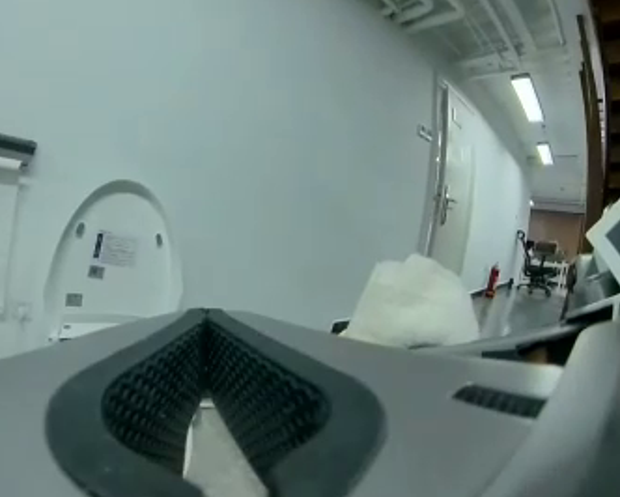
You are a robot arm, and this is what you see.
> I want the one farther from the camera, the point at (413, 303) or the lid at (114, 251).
the lid
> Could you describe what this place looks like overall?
It is an indoor space with plain pale walls and a corridor running off to the right, past a white door and under bright ceiling lights. A rounded white panel with labels is against the wall on the left, and a soft-looking white lump sits near the middle. The grey and black parts of a gripper fill the bottom of the view.
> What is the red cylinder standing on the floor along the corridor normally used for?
Putting out fires
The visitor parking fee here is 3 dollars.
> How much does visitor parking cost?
3 dollars
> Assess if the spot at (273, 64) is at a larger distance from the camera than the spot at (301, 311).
no
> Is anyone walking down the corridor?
No, there is nobody in the corridor.
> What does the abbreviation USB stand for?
Universal Serial Bus
